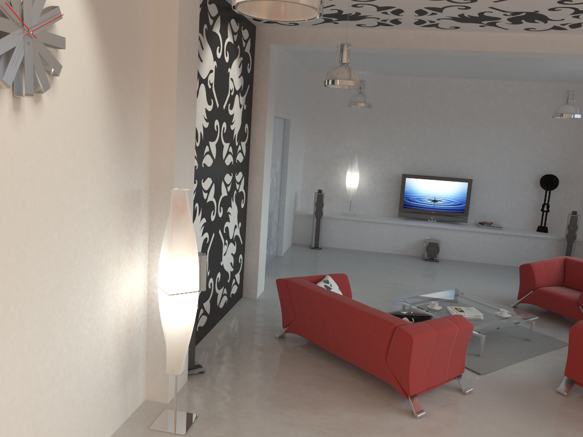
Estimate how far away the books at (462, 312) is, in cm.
583.8
